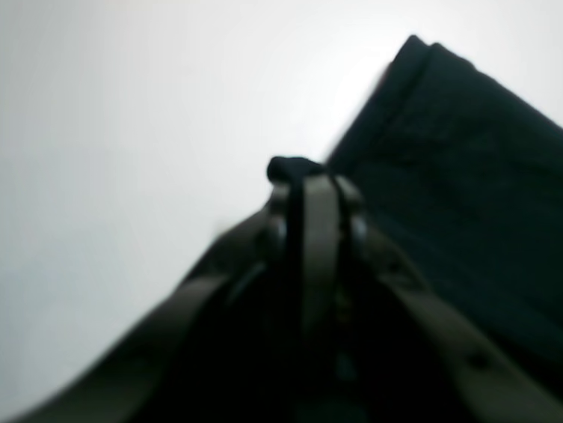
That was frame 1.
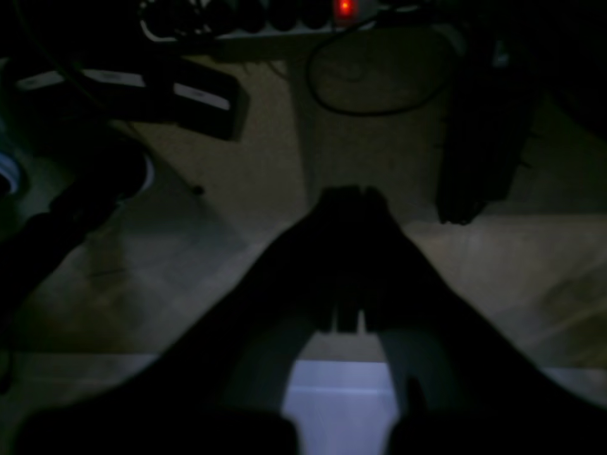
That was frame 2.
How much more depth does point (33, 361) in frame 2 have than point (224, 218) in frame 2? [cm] 49.7
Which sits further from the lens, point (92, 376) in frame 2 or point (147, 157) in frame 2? point (92, 376) in frame 2
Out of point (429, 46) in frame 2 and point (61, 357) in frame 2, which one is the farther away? point (61, 357) in frame 2
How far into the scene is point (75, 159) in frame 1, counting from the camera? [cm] 18.7
